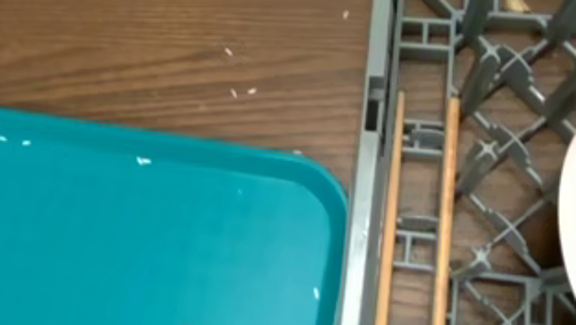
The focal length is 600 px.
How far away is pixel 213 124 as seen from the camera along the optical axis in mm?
418

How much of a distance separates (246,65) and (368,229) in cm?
18.8

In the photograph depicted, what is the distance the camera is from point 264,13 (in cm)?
43.7

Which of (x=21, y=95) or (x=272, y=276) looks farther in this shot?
(x=21, y=95)

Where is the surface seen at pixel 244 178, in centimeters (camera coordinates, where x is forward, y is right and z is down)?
(40.0, -2.9, 1.0)

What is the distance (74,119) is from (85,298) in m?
0.124

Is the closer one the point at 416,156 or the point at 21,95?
the point at 416,156

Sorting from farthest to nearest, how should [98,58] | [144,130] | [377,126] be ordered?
[98,58], [144,130], [377,126]

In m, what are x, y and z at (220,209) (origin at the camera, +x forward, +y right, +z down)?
(0.396, -0.045, 0.031)

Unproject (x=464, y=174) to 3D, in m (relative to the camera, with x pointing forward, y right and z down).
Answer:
(0.356, 0.103, 0.007)

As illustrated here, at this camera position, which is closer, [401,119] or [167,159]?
[401,119]

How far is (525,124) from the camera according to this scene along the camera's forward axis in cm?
38.7

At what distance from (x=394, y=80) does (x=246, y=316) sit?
0.173 meters

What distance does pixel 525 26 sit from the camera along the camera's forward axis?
39.2 cm

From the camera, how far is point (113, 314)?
0.386 m

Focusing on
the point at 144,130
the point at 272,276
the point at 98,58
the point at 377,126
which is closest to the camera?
the point at 377,126

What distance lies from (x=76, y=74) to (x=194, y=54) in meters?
0.092

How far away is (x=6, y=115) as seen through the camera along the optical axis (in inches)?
16.75

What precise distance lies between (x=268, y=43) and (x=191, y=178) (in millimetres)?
112

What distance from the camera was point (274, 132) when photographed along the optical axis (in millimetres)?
410

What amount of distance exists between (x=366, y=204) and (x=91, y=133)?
8.72 inches

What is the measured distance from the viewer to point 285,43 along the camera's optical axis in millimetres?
428

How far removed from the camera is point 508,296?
0.354 m
